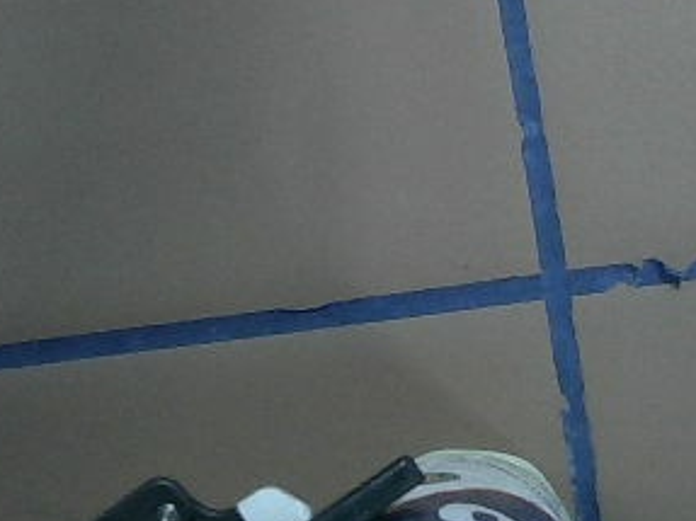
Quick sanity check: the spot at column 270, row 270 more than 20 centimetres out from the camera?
Yep
